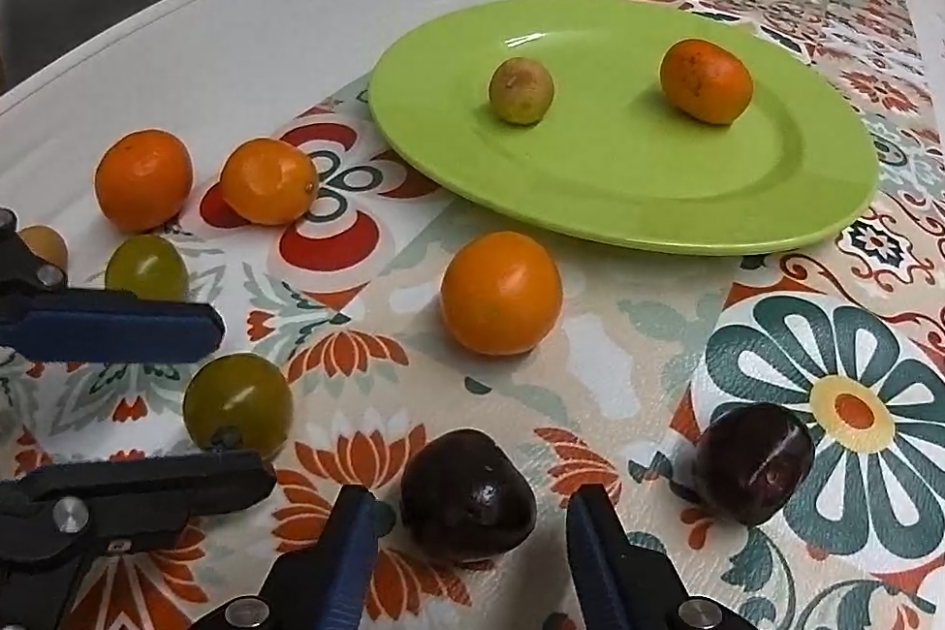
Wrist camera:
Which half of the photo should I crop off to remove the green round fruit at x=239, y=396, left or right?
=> left
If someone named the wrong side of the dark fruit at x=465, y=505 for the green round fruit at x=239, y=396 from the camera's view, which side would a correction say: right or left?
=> left
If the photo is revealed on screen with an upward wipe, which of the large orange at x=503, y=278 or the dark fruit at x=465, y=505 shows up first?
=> the dark fruit
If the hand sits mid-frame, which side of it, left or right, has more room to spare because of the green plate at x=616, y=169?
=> left
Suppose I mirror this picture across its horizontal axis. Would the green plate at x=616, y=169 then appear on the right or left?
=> right
